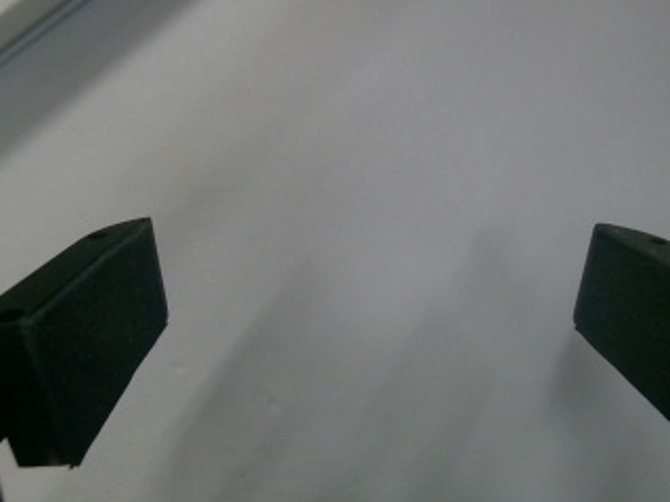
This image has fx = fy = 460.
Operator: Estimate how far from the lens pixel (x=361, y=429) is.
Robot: Pixel (x=361, y=429) sits about 4.5 inches away.
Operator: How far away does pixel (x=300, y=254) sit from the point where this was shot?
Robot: 5.4 inches from the camera.
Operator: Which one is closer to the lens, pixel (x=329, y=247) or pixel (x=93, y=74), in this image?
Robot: Looks like pixel (x=329, y=247).
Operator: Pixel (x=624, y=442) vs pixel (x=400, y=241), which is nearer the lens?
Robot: Pixel (x=624, y=442).
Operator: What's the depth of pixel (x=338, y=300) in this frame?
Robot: Close to 5.1 inches.
